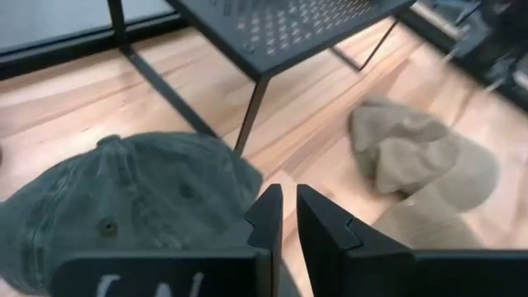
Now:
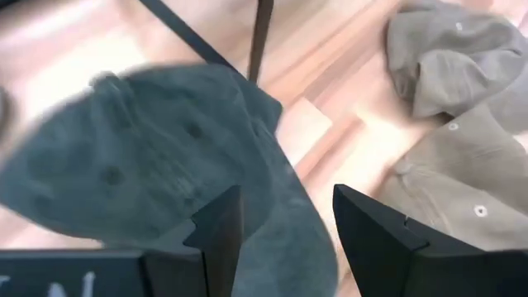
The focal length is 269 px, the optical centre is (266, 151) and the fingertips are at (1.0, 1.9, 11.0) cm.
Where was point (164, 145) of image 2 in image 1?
[158, 203]
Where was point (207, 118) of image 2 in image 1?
[200, 182]
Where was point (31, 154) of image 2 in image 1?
[32, 202]
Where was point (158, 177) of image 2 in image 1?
[149, 233]
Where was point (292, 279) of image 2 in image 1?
out of view
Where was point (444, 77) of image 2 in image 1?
[398, 160]
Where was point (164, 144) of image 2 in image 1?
[157, 202]
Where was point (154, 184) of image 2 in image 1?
[144, 239]
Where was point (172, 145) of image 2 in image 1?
[165, 204]
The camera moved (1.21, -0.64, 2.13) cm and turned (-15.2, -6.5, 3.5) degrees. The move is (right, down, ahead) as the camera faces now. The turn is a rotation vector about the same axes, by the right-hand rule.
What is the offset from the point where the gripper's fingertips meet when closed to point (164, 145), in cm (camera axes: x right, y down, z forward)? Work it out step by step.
In image 1: (158, 203)
Lens distortion: small
Corrected for the turn = (158, 203) rotated by (15.2, 6.5, -3.5) degrees = (195, 136)
Disparity in x = 195 - 164 = 31 px
Pixels from centre = 195 - 266 = -71 px
Depth = (focal length × move right - pixels from centre × move ahead) / disparity = (269 × 1.21 - (-71) × 2.13) / 31 = (325.49 - (-151.23)) / 31 = 476.72 / 31 = 15.4 cm
Right of the camera = (x - centre x) × depth / focal length = (164 - 266) × 15.4 / 269 = -5.8 cm
Down from the camera = (y - centre y) × depth / focal length = (145 - 151) × 15.4 / 269 = -0.3 cm
From the fingertips = (right, down, depth) - fingertips = (-5.8, -0.3, 15.4) - (1.0, 1.9, 11.0) = (-6.8, -2.2, 4.4) cm
Would closing now pinch that exact spot? no
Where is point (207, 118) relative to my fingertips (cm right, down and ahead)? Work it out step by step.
In image 1: (200, 182)
Lens distortion: small
Corrected for the turn = (200, 182) rotated by (15.2, 6.5, -3.5) degrees = (231, 113)
Disparity in x = 231 - 207 = 24 px
Pixels from centre = 231 - 266 = -35 px
Depth = (focal length × move right - pixels from centre × move ahead) / disparity = (269 × 1.21 - (-35) × 2.13) / 24 = (325.49 - (-74.55)) / 24 = 400.04 / 24 = 16.7 cm
Right of the camera = (x - centre x) × depth / focal length = (207 - 266) × 16.7 / 269 = -3.7 cm
Down from the camera = (y - centre y) × depth / focal length = (118 - 151) × 16.7 / 269 = -2.0 cm
From the fingertips = (right, down, depth) - fingertips = (-3.7, -2.0, 16.7) - (1.0, 1.9, 11.0) = (-4.7, -3.9, 5.7) cm
Would closing now pinch that exact spot? no
